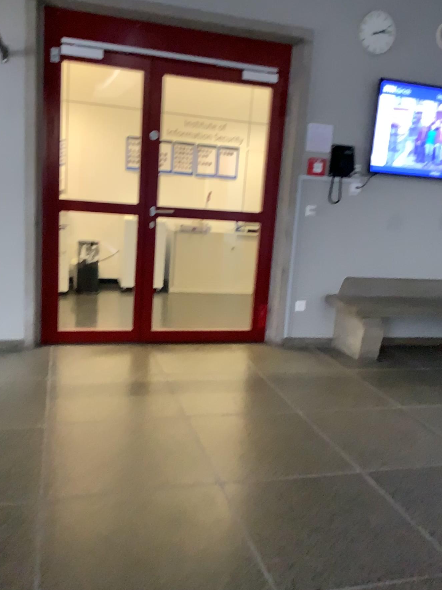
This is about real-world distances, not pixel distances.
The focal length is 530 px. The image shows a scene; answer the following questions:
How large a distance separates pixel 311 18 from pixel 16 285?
297 cm

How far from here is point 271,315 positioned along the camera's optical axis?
4.43 meters

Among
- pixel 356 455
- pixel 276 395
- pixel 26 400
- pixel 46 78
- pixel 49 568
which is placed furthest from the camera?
pixel 46 78

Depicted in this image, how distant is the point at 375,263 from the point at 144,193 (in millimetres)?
2080

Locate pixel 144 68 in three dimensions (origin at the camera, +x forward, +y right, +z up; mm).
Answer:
(3826, -560, 1648)

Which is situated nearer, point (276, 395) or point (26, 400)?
point (26, 400)

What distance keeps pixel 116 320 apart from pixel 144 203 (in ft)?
3.25

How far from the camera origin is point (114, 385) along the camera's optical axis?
3261 mm

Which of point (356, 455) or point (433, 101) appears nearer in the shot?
point (356, 455)

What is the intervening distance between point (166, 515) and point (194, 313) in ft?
9.10

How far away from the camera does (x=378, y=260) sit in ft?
15.1

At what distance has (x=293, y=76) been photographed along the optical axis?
403 centimetres

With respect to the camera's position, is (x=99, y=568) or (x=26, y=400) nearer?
(x=99, y=568)

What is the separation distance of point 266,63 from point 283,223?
4.03 ft

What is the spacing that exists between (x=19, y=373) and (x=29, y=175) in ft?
4.46

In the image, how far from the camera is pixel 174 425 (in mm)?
2777

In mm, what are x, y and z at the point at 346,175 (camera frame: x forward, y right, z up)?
(4304, 1022, 970)

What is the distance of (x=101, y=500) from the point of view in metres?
2.06

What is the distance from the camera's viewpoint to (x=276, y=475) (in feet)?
7.73

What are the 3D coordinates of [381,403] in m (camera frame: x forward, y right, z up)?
(3.30, 1.00, -0.67)

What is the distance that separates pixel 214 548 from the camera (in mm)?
1845

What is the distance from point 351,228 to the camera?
4461 mm

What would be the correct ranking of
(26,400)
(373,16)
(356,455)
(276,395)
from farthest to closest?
(373,16), (276,395), (26,400), (356,455)
